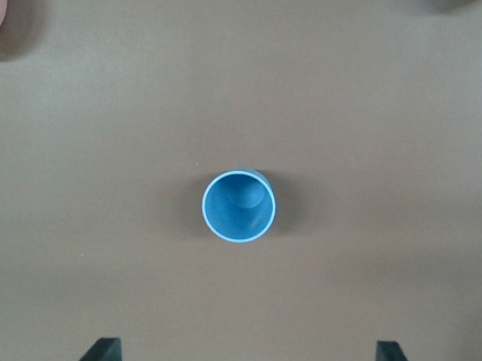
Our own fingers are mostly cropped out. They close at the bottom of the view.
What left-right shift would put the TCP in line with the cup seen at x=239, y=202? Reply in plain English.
The side offset from the fingertips to the cup seen at x=239, y=202 works out to 3.9 cm left.

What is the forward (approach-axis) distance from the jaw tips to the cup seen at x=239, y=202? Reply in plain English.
The remaining forward travel before the fingers are even with the cup seen at x=239, y=202 is 40.3 cm.

